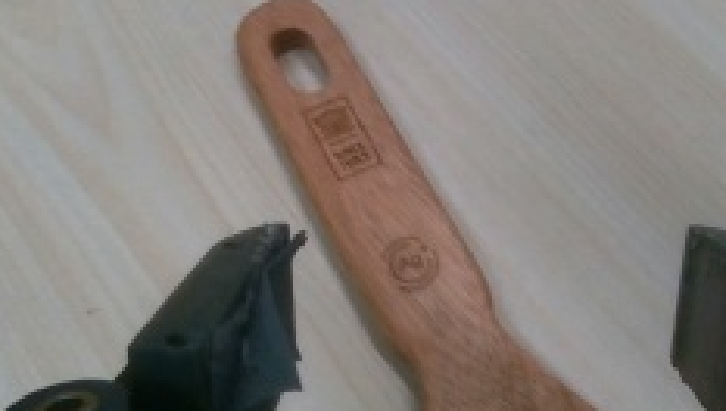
1. What is the depth value of the handle located at [387, 238] (centimetres)? Leave out the unit.
14.2
2. How far away from the viewer does the point at [107, 203] sit (centimetres)? Leave out the unit.
16.0
